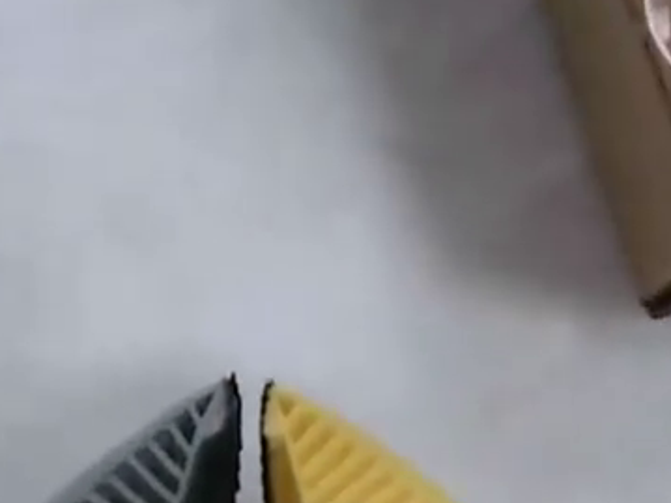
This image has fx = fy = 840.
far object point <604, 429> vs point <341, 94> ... Point <341, 94>
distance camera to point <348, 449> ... 11.6 centimetres
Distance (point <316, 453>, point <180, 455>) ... 1.9 centimetres
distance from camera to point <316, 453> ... 11.5 centimetres
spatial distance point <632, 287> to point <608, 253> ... 0.7 centimetres
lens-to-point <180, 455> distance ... 11.2 centimetres
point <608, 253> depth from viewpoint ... 14.9 centimetres
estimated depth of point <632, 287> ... 14.7 centimetres
